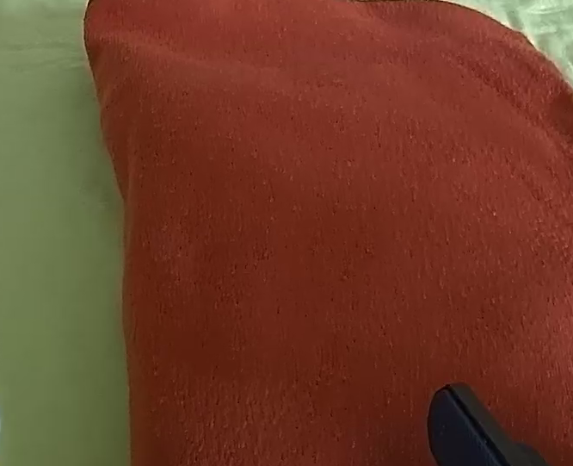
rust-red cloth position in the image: (353,311)
